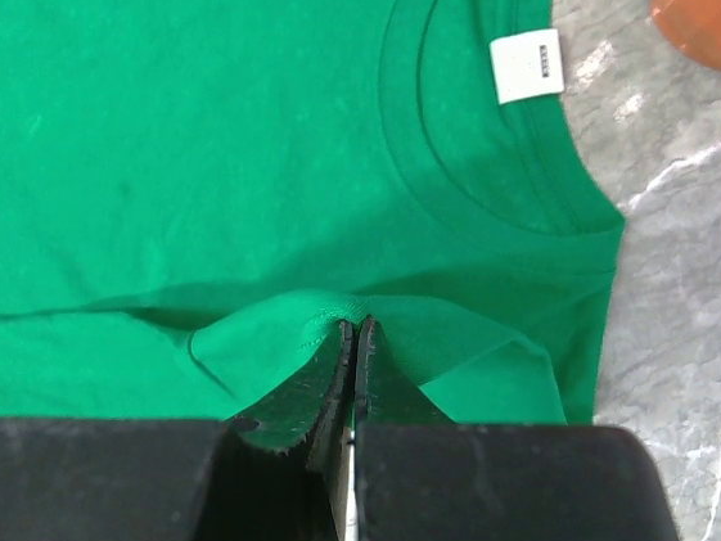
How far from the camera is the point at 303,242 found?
0.276m

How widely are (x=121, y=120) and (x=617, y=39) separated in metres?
0.268

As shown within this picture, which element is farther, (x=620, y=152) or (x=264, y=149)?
(x=264, y=149)

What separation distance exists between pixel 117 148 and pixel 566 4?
0.254m

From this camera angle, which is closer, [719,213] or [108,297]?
[719,213]

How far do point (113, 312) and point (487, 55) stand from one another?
25.2 cm

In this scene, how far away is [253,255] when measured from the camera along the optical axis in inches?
11.10

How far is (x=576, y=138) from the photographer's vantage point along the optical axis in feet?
0.813

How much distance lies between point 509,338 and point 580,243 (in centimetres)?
6.3

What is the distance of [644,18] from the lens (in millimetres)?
237

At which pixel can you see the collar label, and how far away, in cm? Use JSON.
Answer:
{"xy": [527, 64], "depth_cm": 23.9}

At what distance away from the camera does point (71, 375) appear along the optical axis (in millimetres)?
309

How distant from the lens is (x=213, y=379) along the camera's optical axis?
281mm

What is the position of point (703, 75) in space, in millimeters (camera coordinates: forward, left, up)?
(234, -164, 94)

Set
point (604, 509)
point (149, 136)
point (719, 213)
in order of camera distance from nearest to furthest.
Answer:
point (604, 509)
point (719, 213)
point (149, 136)

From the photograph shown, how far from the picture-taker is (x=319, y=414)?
82mm

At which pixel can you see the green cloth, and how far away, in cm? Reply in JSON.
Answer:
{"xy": [212, 133], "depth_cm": 28.2}

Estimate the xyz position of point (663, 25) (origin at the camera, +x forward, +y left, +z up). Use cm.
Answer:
(22.8, -14.1, 11.4)

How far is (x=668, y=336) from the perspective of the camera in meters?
0.247
